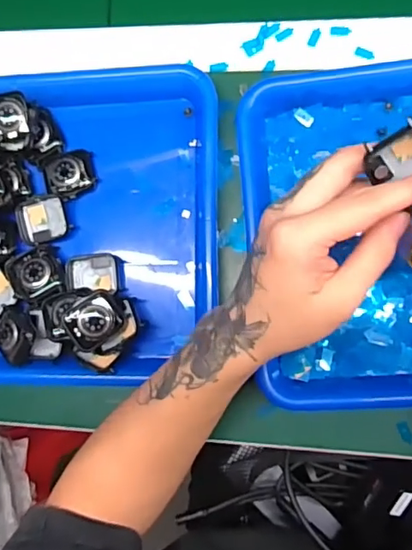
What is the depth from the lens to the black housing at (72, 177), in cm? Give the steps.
Edges: (43, 173), (95, 173)
Physical span across the line of sight ≈ 4.4 cm
Span in pixels = 95 - 43 = 52 px
Focal length ≈ 510 px
Distance = focal length * physical span / span in pixels = 510 * 4.4 / 52 = 43.2 cm
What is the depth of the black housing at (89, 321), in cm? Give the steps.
Edges: (69, 338), (118, 303)
Physical span across the line of sight ≈ 4.5 cm
Span in pixels = sqrt((118 - 69)^2 + (338 - 303)^2) = 60 px
Distance = focal length * physical span / span in pixels = 510 * 4.5 / 60 = 38.2 cm
